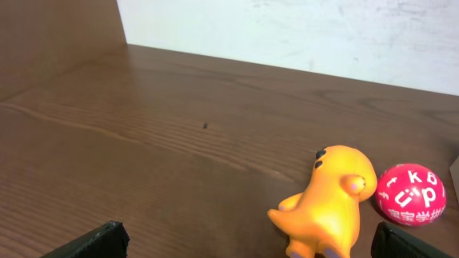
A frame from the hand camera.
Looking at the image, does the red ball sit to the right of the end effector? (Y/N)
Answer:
Y
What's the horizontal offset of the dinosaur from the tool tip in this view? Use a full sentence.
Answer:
The TCP must translate sideways to align with the dinosaur, by 2.7 inches to the right.
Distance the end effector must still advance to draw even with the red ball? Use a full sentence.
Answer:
Along the tool axis, the red ball sits beyond the tool tip by 5.1 inches.
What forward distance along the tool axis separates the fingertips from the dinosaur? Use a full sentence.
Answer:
The forward offset of the dinosaur from the gripper's fingertips along the gripper's pointing direction is 4.1 inches.
